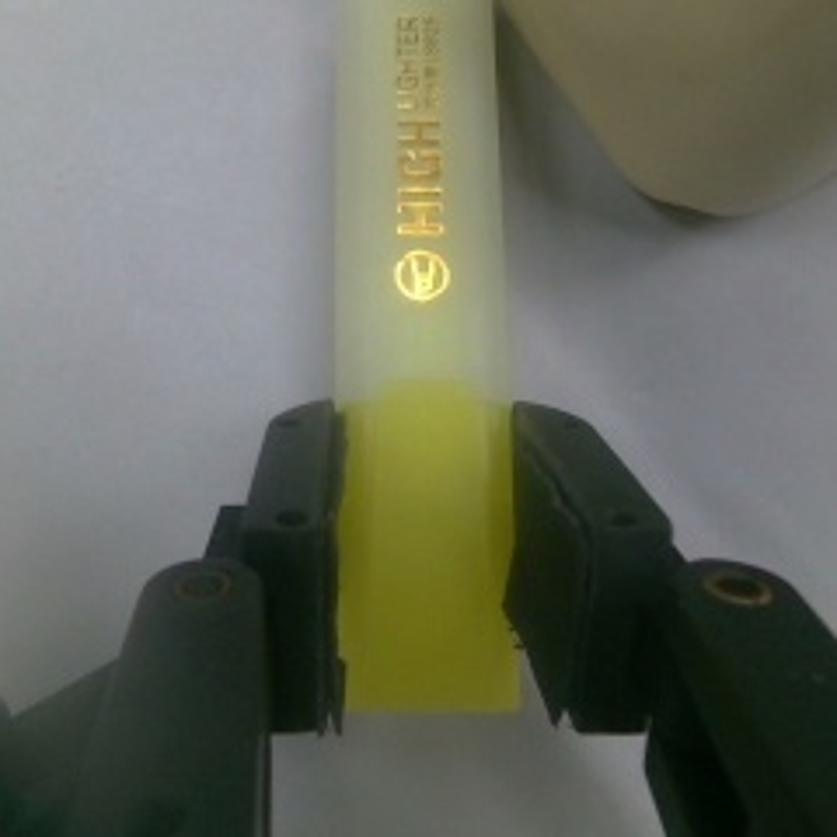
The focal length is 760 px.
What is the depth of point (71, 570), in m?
0.120
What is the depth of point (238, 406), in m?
0.126
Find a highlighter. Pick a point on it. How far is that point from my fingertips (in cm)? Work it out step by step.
Where the fingertips would meet: pixel (414, 461), depth: about 11.2 cm
Highlighter: pixel (423, 524), depth: about 8.2 cm
Ahead = object depth - fingertip depth = 8.2 - 11.2 = -3.0 cm
Right of the fingertips: about -0.1 cm
Down from the fingertips: about 0.5 cm
Straight-line distance = sqrt(ahead^2 + right^2 + down^2) = sqrt((-3.0)^2 + (-0.1)^2 + 0.5^2) = 3.0 cm
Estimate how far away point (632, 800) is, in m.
0.113
